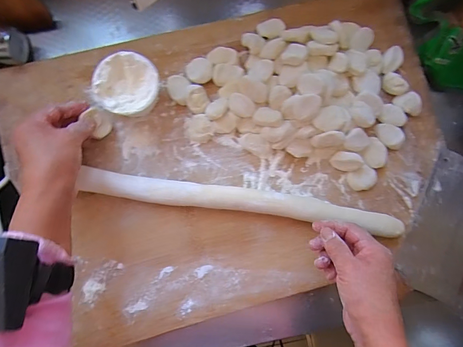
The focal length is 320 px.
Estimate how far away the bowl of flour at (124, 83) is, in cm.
41.2
